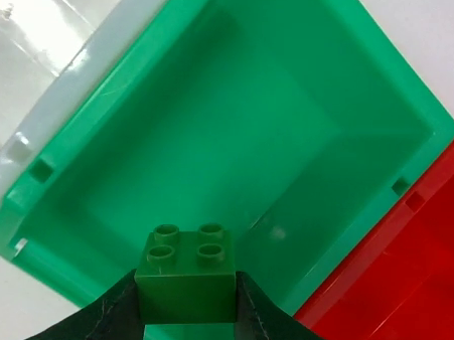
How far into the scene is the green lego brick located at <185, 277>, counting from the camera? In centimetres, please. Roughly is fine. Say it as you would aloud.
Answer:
Twelve centimetres.
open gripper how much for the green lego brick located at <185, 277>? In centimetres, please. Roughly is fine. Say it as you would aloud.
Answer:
Three centimetres.
